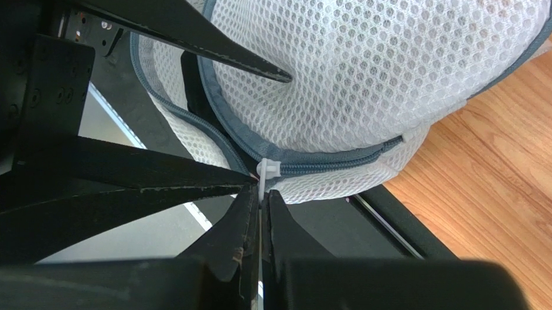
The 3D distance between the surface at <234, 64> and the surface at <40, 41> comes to 2.3 inches.
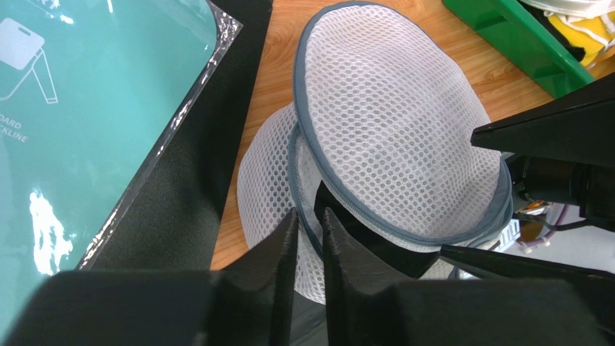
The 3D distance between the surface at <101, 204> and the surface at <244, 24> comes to 6.4 inches.
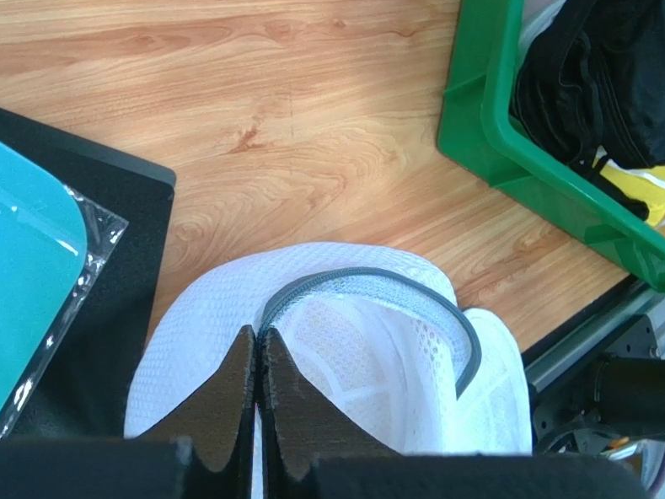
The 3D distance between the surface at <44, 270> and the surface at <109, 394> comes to 2.4 inches.
